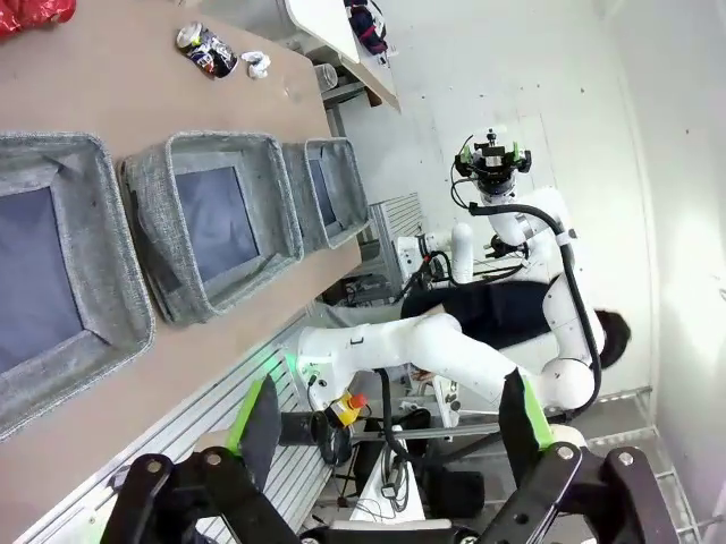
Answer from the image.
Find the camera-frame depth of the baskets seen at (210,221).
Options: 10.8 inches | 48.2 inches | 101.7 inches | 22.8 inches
22.8 inches
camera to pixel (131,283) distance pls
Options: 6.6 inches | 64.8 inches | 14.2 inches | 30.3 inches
14.2 inches
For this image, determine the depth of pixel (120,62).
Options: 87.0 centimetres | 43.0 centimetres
43.0 centimetres
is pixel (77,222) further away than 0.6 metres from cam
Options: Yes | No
No
